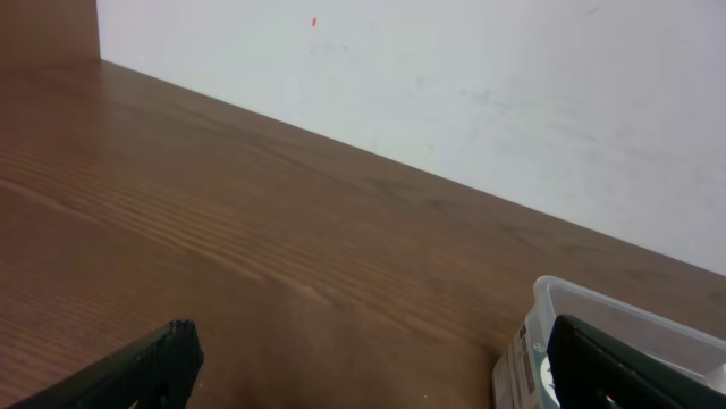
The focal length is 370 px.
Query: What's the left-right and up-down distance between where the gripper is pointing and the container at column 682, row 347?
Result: 244 mm to the right, 149 mm down
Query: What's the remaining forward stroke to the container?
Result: 135 mm
